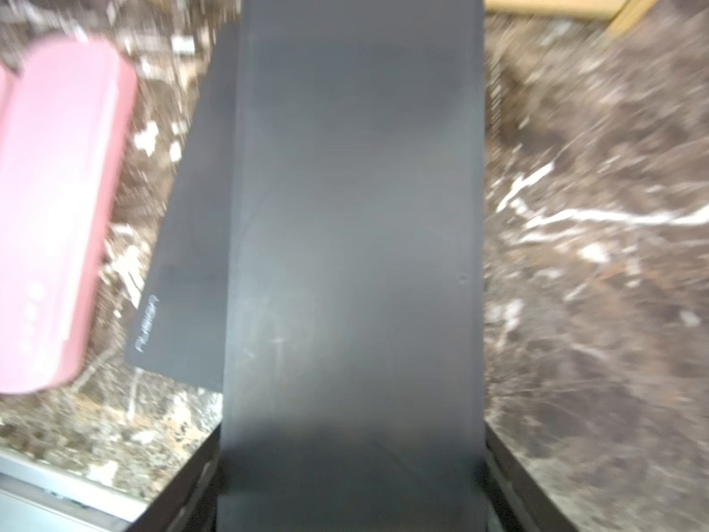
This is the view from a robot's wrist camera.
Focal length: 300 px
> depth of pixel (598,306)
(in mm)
167
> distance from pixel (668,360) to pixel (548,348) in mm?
57
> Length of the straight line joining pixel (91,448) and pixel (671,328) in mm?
332
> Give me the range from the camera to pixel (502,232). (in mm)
175
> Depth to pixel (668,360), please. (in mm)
161
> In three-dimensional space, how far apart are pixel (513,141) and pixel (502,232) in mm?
53
